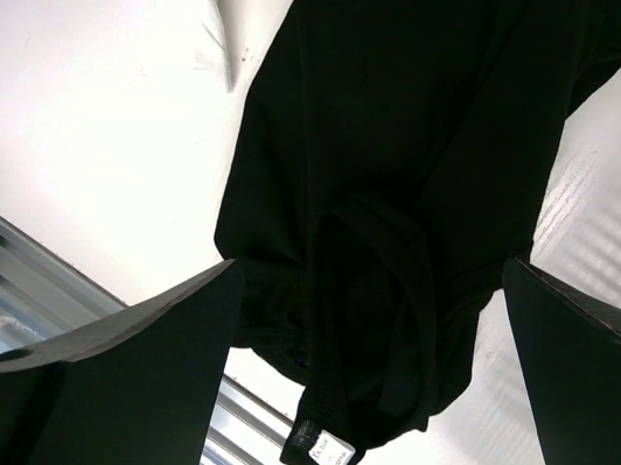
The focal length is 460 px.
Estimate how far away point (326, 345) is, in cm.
23.8
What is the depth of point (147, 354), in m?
0.091
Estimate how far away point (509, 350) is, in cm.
28.4
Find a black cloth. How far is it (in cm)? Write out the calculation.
Pixel: (428, 62)
Opposite edges: (284, 19), (537, 216)
Apparent size = sqrt((537 - 284)**2 + (216 - 19)**2) = 321 px
Real size ~ 18.7 cm
Distance = focal length * real size / apparent size = 460 * 18.7 / 321 = 26.8 cm
